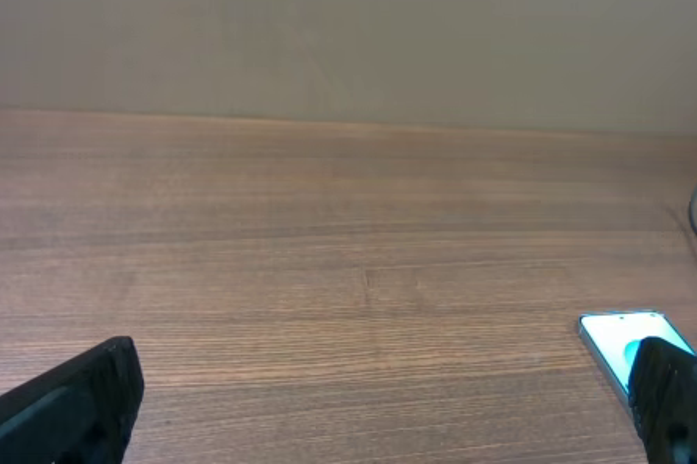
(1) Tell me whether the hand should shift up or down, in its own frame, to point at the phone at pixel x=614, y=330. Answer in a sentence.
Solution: To aim directly at the phone at pixel x=614, y=330, the end effector must shift, in its own frame, down.
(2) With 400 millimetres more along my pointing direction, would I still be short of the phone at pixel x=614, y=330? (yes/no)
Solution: No.
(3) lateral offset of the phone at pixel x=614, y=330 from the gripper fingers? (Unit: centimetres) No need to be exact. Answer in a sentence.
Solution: The lateral offset of the phone at pixel x=614, y=330 from the gripper fingertips is 15 centimetres right.
